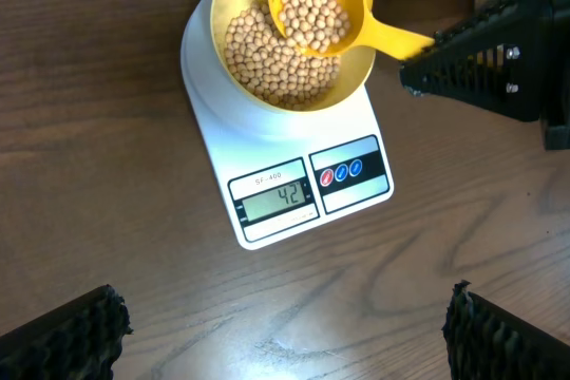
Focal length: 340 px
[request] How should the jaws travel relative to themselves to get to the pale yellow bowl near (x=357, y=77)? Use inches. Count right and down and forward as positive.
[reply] (2.0, -1.4, 7.7)
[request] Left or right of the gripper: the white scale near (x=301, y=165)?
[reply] right
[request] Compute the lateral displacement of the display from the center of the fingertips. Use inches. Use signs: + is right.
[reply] -0.3
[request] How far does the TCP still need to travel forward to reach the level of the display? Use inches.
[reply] 7.4
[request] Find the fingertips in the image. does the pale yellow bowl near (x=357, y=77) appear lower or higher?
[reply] higher
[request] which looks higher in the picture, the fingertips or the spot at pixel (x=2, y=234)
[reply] the spot at pixel (x=2, y=234)
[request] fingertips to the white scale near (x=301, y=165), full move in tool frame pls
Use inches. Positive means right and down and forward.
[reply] (0.4, 1.5, 8.0)
